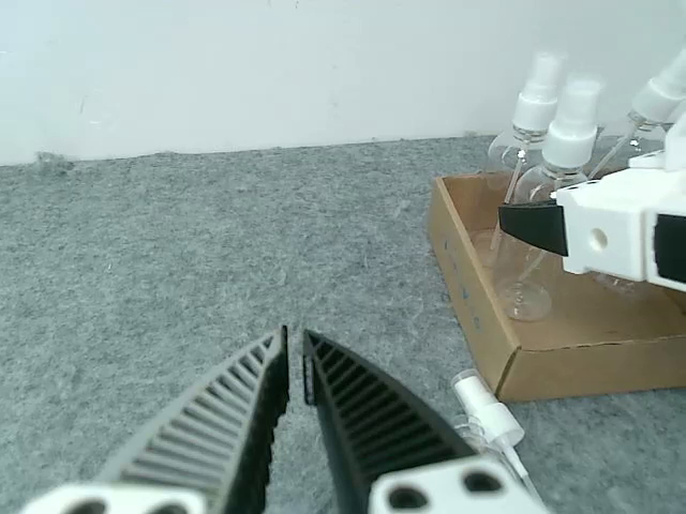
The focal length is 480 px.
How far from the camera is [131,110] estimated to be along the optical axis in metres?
0.407

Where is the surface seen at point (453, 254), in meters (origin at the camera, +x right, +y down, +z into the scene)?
(0.066, -0.004, 0.285)

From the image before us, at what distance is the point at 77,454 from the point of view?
236 millimetres

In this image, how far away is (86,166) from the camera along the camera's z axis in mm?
392

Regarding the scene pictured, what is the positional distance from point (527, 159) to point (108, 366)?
0.860 ft

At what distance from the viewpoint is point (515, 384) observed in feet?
0.786

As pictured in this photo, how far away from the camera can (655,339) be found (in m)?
0.225

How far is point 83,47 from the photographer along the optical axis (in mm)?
374

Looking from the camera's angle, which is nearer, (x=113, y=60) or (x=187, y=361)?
(x=187, y=361)

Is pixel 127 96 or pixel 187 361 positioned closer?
pixel 187 361

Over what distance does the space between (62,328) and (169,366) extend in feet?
0.250

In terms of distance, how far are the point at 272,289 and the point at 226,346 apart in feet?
0.158

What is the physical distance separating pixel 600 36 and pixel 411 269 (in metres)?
0.273

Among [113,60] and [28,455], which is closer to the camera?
[28,455]

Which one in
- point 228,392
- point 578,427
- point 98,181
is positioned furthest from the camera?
point 98,181

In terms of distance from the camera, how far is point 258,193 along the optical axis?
0.367 meters

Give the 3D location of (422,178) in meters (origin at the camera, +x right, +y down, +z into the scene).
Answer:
(0.062, -0.063, 0.369)

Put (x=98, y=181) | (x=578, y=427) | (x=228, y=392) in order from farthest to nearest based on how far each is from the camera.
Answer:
1. (x=98, y=181)
2. (x=578, y=427)
3. (x=228, y=392)

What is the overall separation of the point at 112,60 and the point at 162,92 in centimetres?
4.2

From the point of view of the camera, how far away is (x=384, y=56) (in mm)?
398

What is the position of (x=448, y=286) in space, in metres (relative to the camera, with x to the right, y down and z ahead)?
(0.065, 0.016, 0.295)

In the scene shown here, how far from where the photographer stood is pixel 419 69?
40.9 cm

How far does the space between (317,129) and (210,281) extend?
0.192 m
